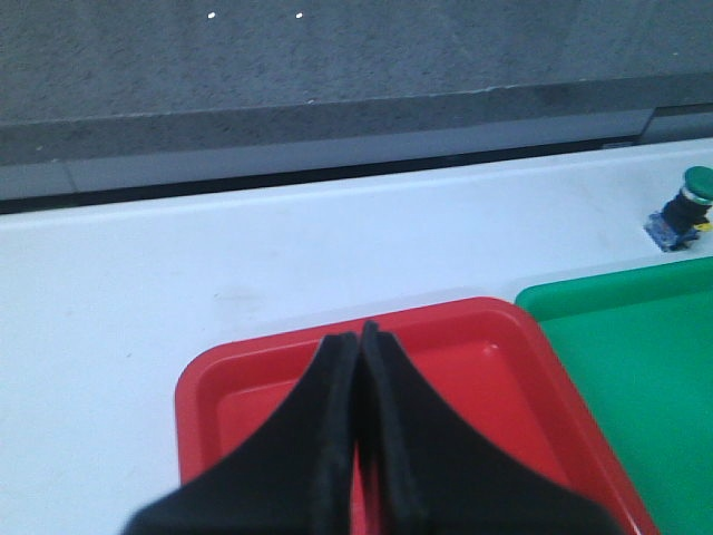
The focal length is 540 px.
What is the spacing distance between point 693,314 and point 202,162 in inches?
17.76

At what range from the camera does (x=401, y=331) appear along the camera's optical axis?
15.84 inches

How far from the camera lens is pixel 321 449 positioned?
0.074m

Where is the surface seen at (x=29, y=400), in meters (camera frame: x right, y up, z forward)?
(-0.223, -0.107, 0.374)

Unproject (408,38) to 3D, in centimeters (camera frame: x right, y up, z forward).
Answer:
(5.1, 20.5, 55.0)

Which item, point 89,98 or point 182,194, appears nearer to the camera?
point 89,98

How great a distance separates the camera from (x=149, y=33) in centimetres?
51.6

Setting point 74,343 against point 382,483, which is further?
point 74,343

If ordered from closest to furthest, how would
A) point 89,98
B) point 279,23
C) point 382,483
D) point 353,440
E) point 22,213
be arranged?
point 382,483, point 353,440, point 89,98, point 22,213, point 279,23

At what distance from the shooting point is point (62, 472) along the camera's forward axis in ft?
1.135

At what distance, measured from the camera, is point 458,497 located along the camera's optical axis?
0.204 ft

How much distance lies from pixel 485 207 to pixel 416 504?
0.496m

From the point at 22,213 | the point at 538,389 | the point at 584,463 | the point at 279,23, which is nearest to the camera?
the point at 584,463

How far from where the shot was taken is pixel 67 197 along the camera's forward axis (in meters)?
0.497

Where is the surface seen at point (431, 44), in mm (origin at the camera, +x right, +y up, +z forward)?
(74, 198, 547)

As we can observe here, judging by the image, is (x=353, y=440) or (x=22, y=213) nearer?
(x=353, y=440)

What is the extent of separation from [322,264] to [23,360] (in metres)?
0.232

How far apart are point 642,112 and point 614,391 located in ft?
1.090

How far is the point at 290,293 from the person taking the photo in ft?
1.477

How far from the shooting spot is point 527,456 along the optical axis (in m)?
0.372

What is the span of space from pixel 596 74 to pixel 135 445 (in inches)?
20.03

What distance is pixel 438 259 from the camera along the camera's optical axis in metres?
0.490

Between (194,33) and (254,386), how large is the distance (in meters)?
0.338
